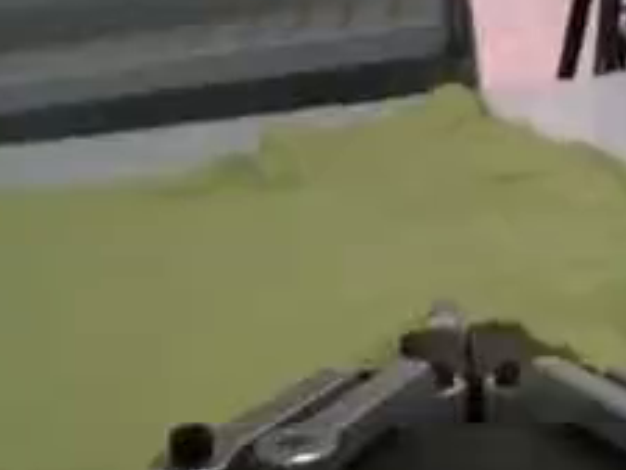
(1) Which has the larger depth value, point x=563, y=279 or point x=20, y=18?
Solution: point x=20, y=18
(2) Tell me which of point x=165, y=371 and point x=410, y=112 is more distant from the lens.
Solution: point x=410, y=112
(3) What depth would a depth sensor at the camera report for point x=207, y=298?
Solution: about 0.438m
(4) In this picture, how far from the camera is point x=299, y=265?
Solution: about 0.448m
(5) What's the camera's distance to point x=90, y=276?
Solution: about 0.483m
